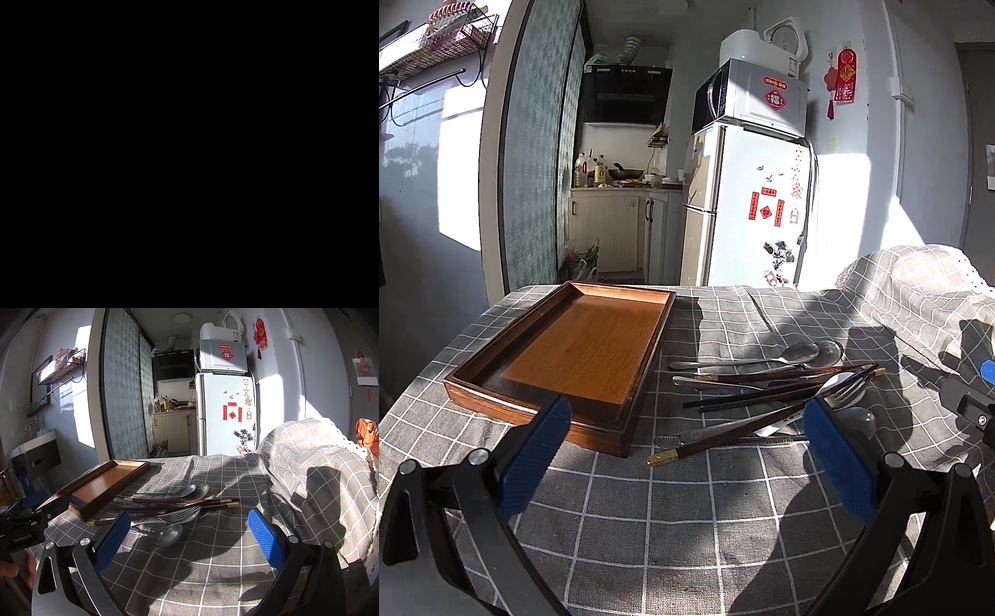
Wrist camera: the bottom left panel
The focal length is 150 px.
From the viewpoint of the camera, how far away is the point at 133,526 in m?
0.225

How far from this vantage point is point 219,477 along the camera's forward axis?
378 mm

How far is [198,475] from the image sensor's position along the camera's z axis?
1.294 feet

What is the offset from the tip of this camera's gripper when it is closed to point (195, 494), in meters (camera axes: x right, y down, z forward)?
(0.011, 0.021, 0.173)

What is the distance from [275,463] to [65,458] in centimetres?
121.4

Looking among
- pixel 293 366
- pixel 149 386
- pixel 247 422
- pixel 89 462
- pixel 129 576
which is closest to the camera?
pixel 129 576

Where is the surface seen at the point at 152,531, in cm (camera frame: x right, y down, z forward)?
(-6.0, 10.4, 21.6)

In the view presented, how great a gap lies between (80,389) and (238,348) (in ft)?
3.416

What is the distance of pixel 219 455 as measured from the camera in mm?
501

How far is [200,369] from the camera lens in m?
0.785

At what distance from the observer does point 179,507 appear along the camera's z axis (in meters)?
0.226

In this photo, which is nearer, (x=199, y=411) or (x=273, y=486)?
(x=273, y=486)

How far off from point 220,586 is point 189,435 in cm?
220.4

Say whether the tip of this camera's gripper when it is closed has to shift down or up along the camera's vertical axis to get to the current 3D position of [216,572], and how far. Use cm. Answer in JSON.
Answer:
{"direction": "down", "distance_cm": 9.2}

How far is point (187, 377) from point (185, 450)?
1.328 metres

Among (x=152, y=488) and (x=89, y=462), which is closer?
(x=152, y=488)

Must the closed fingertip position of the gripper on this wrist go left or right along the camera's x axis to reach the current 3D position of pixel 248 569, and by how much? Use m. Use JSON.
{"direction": "right", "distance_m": 0.073}

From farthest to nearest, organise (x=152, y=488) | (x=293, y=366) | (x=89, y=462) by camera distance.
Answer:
(x=89, y=462)
(x=293, y=366)
(x=152, y=488)

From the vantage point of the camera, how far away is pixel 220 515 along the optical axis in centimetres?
23.7

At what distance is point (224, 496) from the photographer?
294 millimetres

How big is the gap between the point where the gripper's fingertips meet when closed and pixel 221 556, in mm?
99

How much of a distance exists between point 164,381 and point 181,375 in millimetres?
330

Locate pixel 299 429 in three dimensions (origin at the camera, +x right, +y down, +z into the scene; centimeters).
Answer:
(31.2, -10.7, 31.3)

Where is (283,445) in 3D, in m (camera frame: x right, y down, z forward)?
(0.257, -0.062, 0.335)

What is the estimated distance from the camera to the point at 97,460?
766 mm

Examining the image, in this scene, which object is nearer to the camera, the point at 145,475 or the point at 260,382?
the point at 145,475

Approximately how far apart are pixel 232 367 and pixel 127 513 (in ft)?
3.257
